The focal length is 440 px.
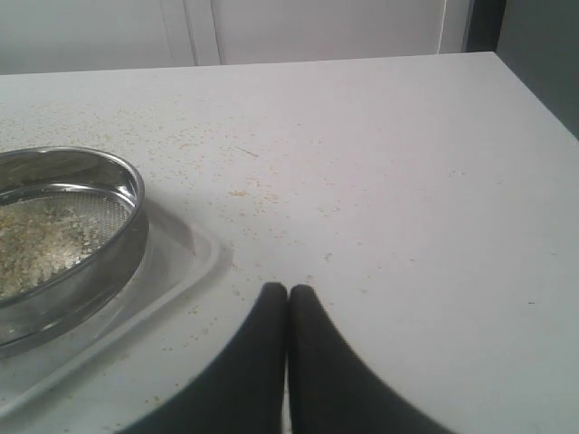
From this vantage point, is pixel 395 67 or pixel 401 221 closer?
pixel 401 221

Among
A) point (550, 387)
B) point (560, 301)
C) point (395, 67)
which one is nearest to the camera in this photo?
point (550, 387)

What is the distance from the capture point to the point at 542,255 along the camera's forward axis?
332mm

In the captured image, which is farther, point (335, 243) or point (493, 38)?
point (493, 38)

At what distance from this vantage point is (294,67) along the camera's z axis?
0.663 metres

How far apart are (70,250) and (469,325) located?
0.290 m

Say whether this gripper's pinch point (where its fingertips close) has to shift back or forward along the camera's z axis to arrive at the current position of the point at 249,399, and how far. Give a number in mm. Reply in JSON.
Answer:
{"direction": "back", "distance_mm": 53}

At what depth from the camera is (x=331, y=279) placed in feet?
1.062

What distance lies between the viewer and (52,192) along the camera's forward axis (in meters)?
0.411

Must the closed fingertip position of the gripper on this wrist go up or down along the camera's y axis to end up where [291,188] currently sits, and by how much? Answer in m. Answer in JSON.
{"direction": "up", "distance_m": 0.041}

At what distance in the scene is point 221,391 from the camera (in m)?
0.069

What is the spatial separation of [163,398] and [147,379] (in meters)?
0.017

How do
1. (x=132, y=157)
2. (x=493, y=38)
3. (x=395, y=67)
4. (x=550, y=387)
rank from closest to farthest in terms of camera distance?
(x=550, y=387) < (x=132, y=157) < (x=395, y=67) < (x=493, y=38)

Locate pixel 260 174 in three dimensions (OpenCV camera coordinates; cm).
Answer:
(-2.8, -2.4, 44.0)

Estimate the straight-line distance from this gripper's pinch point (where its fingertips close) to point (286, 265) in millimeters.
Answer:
218

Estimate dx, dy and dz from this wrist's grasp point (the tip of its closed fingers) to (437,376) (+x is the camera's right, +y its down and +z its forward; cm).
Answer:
(8.7, 7.1, 14.0)

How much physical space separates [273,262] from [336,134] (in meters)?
0.207

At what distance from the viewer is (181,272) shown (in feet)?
1.099

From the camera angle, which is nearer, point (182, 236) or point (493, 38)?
point (182, 236)

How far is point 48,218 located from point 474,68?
0.552 metres

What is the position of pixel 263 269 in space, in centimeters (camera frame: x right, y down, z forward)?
(-1.8, 5.4, 33.5)

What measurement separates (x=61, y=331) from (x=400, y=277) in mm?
227

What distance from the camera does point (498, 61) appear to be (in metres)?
0.634

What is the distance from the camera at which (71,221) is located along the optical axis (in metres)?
0.374

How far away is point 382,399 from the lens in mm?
69

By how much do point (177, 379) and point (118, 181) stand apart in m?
0.194

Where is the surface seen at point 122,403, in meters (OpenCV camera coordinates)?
(-0.095, 0.118, 0.258)
